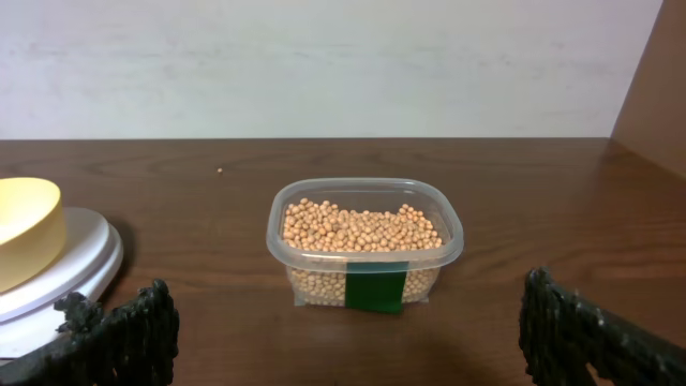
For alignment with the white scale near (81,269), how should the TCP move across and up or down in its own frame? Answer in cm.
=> left 21.6 cm; down 10.8 cm
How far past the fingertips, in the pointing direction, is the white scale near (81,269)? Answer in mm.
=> ~161 mm
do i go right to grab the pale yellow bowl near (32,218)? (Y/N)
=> N
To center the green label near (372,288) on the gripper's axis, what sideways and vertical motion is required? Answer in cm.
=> right 2.5 cm; down 11.4 cm
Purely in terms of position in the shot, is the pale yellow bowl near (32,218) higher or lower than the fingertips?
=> higher
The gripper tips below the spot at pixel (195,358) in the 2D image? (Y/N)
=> N
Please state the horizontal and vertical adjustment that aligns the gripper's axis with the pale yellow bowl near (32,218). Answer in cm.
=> left 24.4 cm; down 6.1 cm
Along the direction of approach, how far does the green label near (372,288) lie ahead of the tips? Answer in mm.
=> ~148 mm
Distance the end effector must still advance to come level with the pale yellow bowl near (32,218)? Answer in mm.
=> ~165 mm
